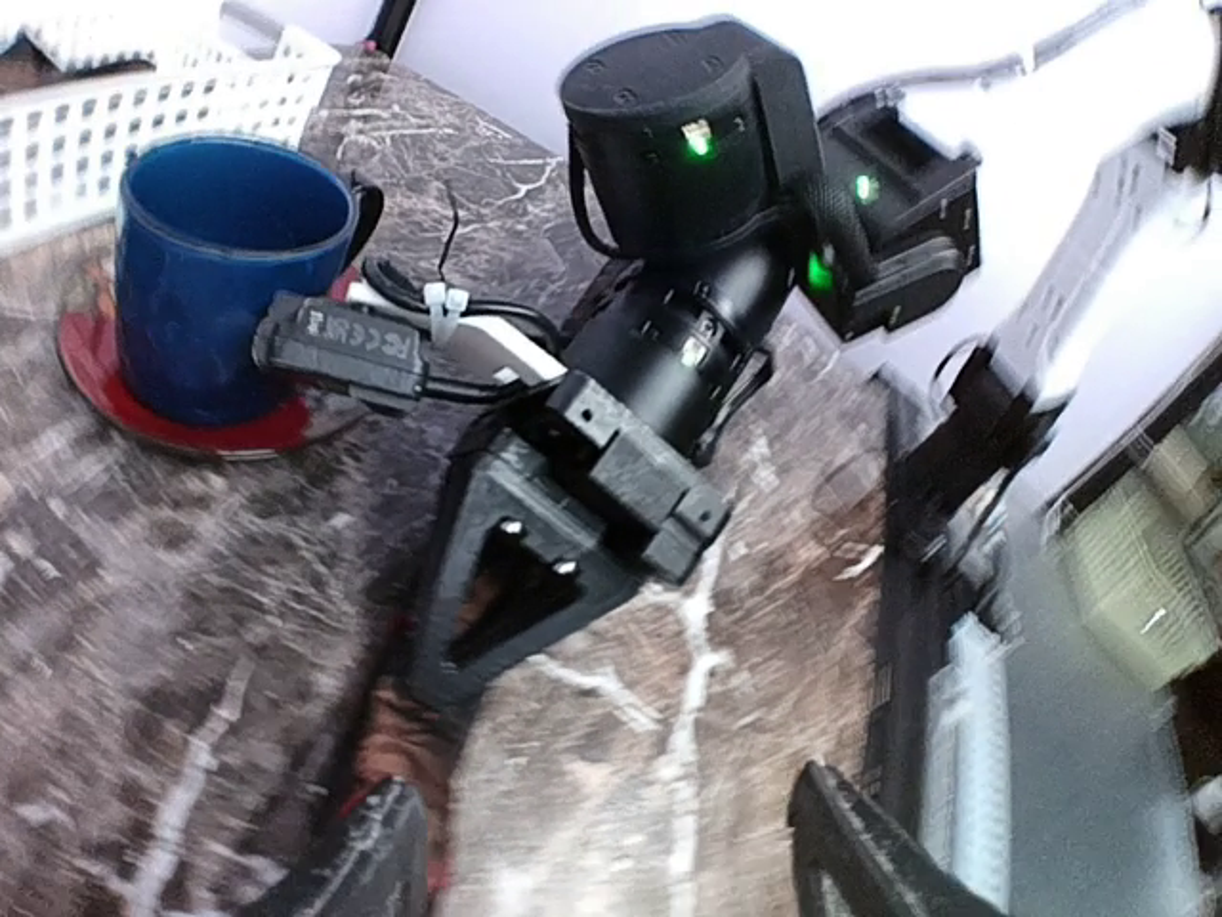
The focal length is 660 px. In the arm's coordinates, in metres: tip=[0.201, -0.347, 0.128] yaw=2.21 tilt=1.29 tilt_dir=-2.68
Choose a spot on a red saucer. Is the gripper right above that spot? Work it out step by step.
Red saucer: pixel (316, 415)
Spot straight below the gripper: (398, 891)
Offset right in the image ≈ -0.071 m
Offset up in the image ≈ 0.164 m
Image right, in the arm's axes = (cos(yaw), sin(yaw)) = (cos(2.21), sin(2.21)) = (-0.597, 0.803)
Image up, in the arm's axes = (-sin(yaw), cos(yaw)) = (-0.803, -0.597)
Move = offset right × image right + offset up × image up = -0.071 × (-0.597, 0.803) + 0.164 × (-0.803, -0.597) = (-0.089, -0.155) m
Target = tip + move = (0.201, -0.347) + (-0.089, -0.155) = (0.112, -0.502) m
Length of the move = √((-0.089)² + (-0.155)²) = 0.179 m
Lined up (within 0.02 m)? 0.179 ≥ 0.02, so no
